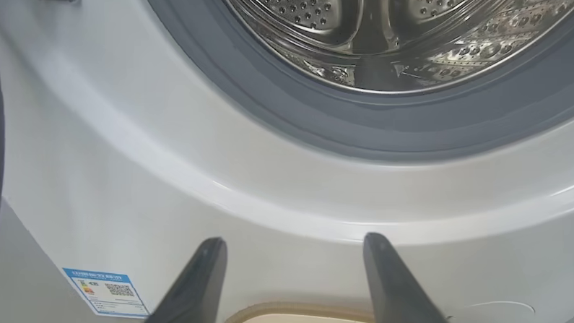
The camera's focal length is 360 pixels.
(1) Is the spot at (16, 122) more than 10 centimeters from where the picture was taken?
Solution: Yep.
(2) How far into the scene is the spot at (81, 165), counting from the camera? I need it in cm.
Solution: 26.3
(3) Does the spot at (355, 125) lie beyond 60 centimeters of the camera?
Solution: Nope.
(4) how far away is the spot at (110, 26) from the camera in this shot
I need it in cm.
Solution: 20.7
